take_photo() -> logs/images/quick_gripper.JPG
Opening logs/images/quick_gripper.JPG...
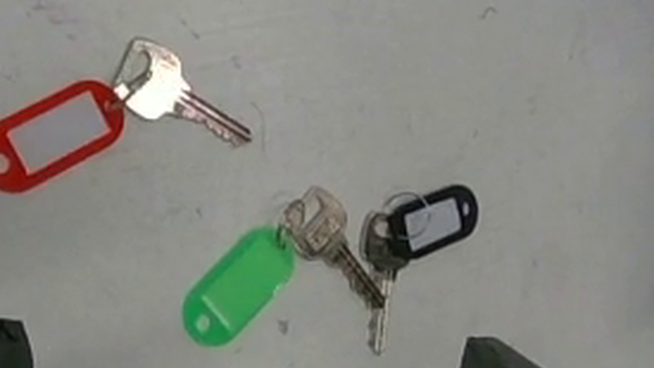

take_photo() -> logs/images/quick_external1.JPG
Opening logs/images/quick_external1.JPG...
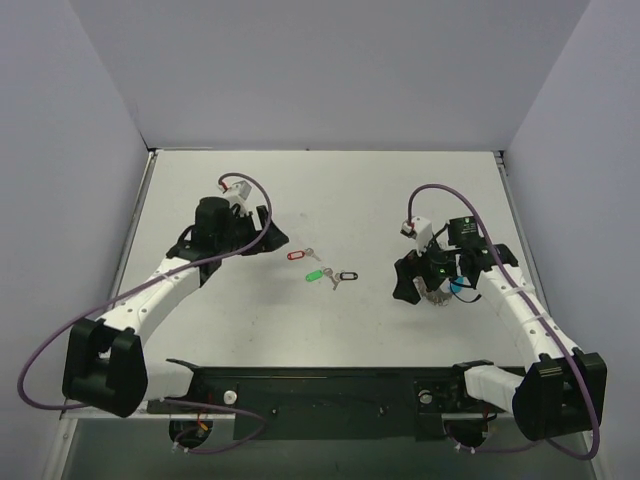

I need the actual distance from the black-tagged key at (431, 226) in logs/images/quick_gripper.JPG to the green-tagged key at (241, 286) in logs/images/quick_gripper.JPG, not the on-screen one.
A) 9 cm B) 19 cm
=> A) 9 cm
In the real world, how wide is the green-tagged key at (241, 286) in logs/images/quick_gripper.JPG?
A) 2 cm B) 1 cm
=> A) 2 cm
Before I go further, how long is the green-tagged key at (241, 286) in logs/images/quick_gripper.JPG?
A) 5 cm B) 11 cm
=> A) 5 cm
